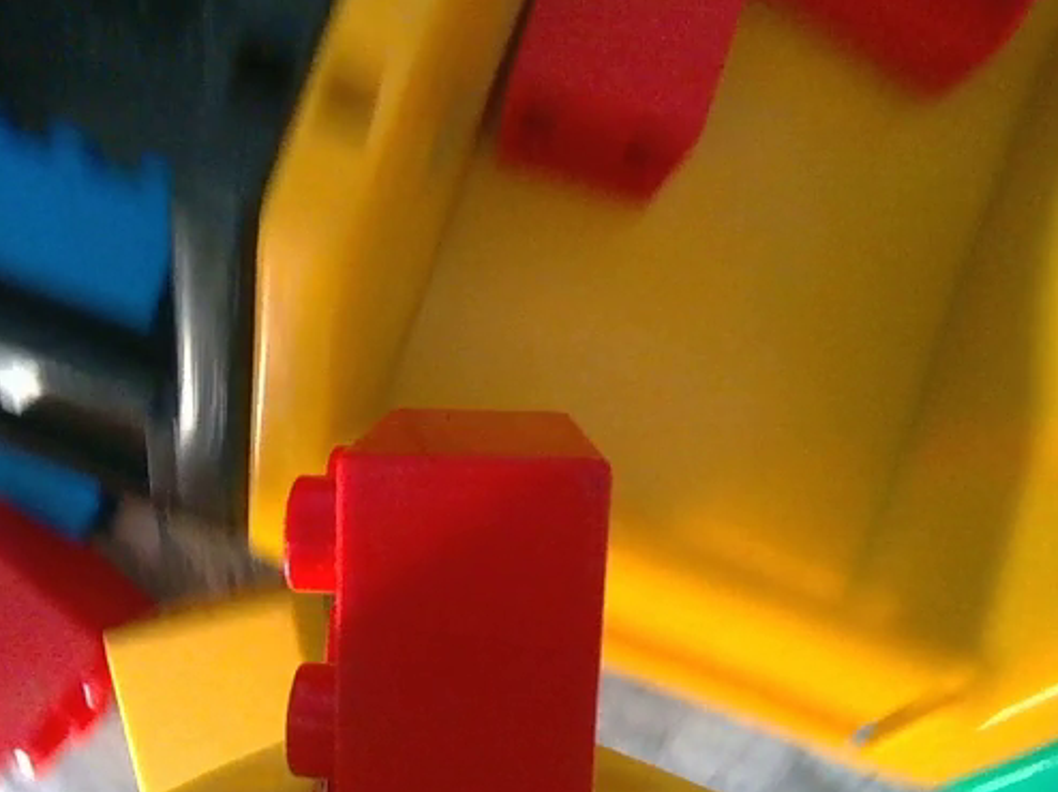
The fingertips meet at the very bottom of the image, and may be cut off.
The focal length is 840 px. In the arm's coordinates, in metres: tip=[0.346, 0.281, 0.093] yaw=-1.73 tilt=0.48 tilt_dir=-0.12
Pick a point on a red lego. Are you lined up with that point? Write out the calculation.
Red lego: at (455, 623)
Where the gripper would land: (444, 790)
Offset right in the image ≈ 0.002 m
Offset up in the image ≈ 0.024 m
Image right, in the arm's axes = (cos(yaw), sin(yaw)) = (cos(-1.73), sin(-1.73)) = (-0.159, -0.987)
Image up, in the arm's axes = (-sin(yaw), cos(yaw)) = (0.987, -0.159)
Move = offset right * image right + offset up * image up = 0.002 * (-0.159, -0.987) + 0.024 * (0.987, -0.159) = (0.023, -0.006) m
Goal = tip + move = (0.346, 0.281) + (0.023, -0.006) = (0.369, 0.275) m
Length of the move = sqrt(0.023^2 + (-0.006)^2) = 0.024 m
Lined up (within 0.02 m)? 0.024 >= 0.02, so no
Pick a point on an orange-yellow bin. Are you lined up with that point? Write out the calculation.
Orange-yellow bin: at (712, 388)
Where the gripper would land: (444, 790)
Offset right in the image ≈ 0.052 m
Offset up in the image ≈ 0.053 m
Image right, in the arm's axes = (cos(yaw), sin(yaw)) = (cos(-1.73), sin(-1.73)) = (-0.159, -0.987)
Image up, in the arm's axes = (-sin(yaw), cos(yaw)) = (0.987, -0.159)
Move = offset right * image right + offset up * image up = 0.052 * (-0.159, -0.987) + 0.053 * (0.987, -0.159) = (0.044, -0.060) m
Goal = tip + move = (0.346, 0.281) + (0.044, -0.060) = (0.390, 0.221) m
Length of the move = sqrt(0.044^2 + (-0.060)^2) = 0.074 m
Lined up (within 0.02 m)? 0.074 >= 0.02, so no
